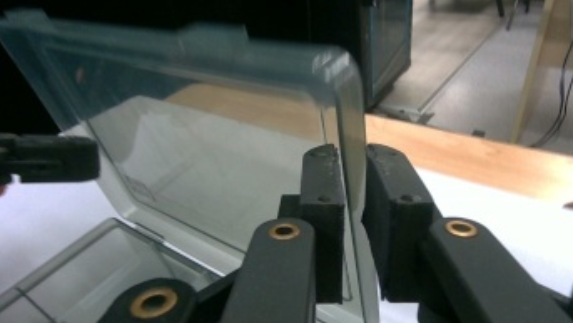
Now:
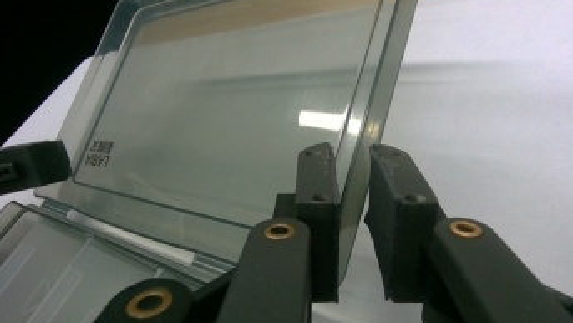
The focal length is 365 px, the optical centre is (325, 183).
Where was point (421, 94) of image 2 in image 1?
hidden
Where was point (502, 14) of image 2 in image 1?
[478, 205]
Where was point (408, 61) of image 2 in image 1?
hidden
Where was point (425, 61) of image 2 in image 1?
hidden
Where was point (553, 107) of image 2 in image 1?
hidden
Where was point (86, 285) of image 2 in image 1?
hidden
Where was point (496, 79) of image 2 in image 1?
hidden
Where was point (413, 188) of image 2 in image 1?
on the gripper
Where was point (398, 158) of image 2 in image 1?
on the gripper
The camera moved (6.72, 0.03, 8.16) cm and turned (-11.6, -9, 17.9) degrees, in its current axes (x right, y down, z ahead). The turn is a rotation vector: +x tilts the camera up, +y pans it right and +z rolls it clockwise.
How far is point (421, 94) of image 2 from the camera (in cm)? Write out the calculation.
In image 1: hidden, so can't triangulate
Depth by eye ≈ 16.6 cm
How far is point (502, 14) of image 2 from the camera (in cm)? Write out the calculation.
In image 1: (478, 205)
Lens distortion: small
Without the rotation = (478, 205) rotated by (11.6, 9, -17.9) degrees = (542, 67)
Parallax in y = 67 - 14 = 53 px
Pixels from centre = 67 - 183 = -116 px
Depth = (focal length * move down - pixels from centre * move ahead) / parallax = (365 * 0.03 - (-116) * 8.16) / 53 = (10.95 - (-946.56)) / 53 = 957.51 / 53 = 18.1 cm
